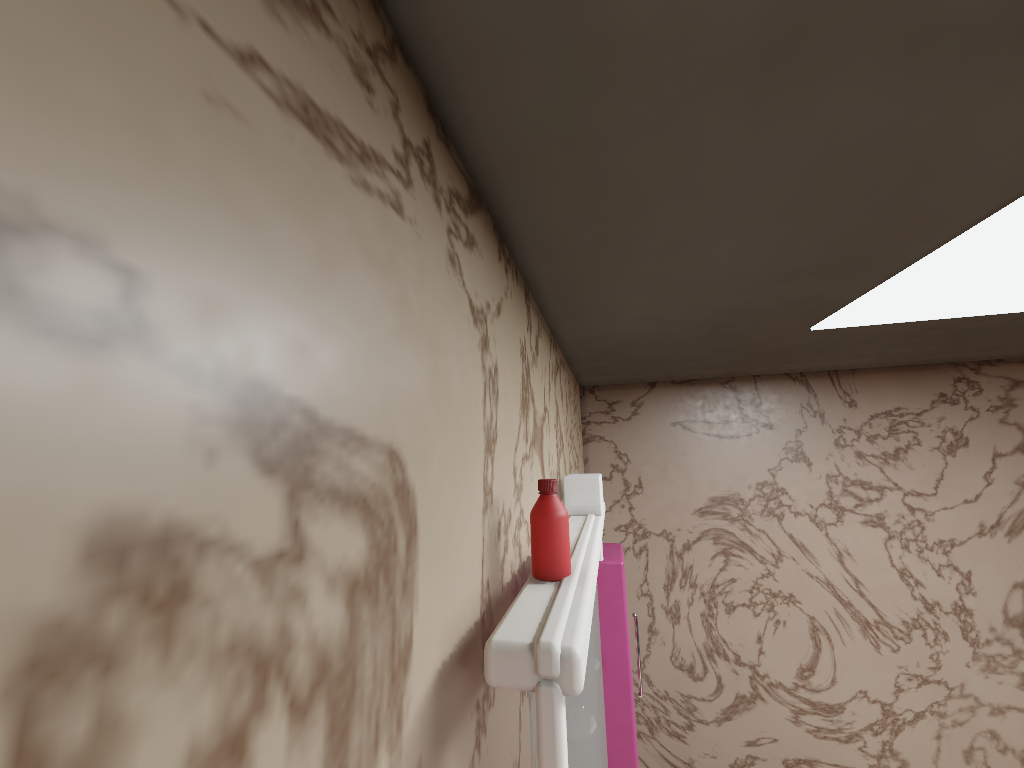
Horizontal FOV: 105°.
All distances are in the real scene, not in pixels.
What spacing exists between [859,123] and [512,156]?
423mm

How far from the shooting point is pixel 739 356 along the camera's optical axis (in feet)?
5.567

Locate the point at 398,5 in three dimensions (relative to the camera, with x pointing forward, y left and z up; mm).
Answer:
(342, 98, 326)

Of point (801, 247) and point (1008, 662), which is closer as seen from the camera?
point (801, 247)

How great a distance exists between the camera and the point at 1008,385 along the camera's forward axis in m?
1.876

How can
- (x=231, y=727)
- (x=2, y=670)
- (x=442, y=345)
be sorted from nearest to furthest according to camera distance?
(x=2, y=670) → (x=231, y=727) → (x=442, y=345)

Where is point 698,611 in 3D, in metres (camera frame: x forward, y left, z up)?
(2.034, -0.955, -1.166)

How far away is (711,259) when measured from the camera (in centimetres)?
81.8

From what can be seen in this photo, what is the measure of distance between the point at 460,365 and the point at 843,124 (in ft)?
1.799

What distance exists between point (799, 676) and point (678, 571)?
670mm

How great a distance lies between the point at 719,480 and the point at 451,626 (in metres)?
2.086

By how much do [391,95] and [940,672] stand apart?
9.546 ft

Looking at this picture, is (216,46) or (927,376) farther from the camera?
(927,376)

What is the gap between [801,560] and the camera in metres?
1.963

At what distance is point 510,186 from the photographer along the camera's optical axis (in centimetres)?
57.7

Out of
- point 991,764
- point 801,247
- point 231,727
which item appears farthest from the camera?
point 991,764

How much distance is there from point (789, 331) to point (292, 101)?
5.069 ft

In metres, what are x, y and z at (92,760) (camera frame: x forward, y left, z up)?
(0.127, 0.134, -0.120)

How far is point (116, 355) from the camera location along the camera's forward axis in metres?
0.140

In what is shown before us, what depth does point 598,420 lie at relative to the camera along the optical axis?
2309 millimetres

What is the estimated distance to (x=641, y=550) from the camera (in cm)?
214.4

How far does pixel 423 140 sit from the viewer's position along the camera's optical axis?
16.13 inches
